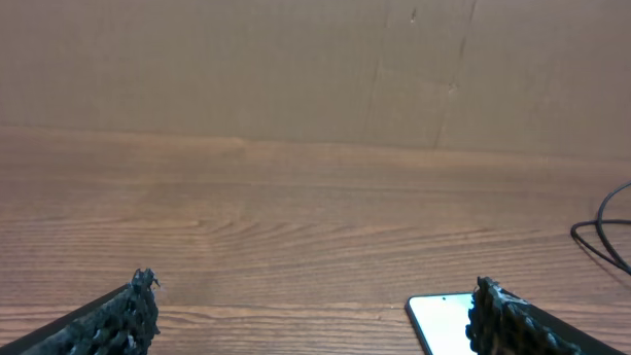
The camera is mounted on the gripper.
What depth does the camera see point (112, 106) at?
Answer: ~572 mm.
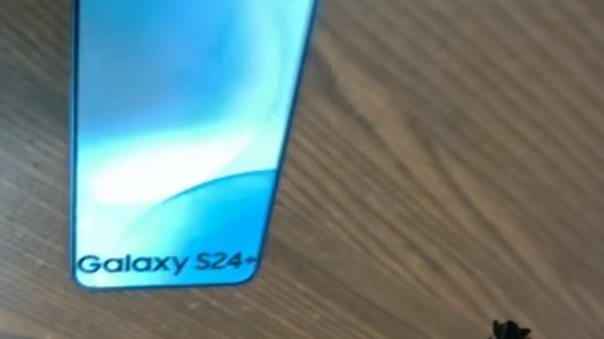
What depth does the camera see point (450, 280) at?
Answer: ~291 mm.
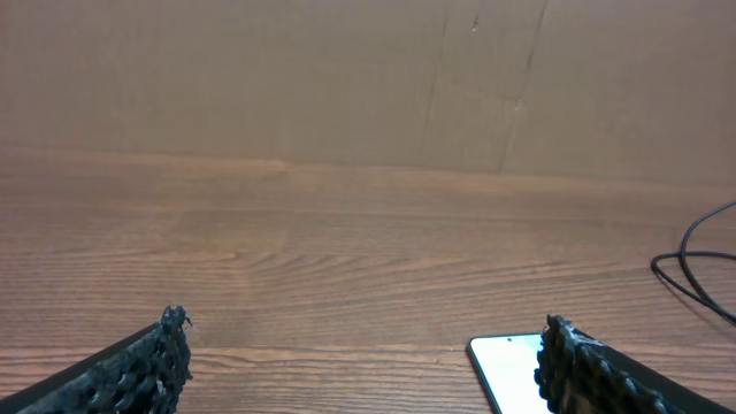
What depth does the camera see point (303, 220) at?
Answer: ~460 mm.
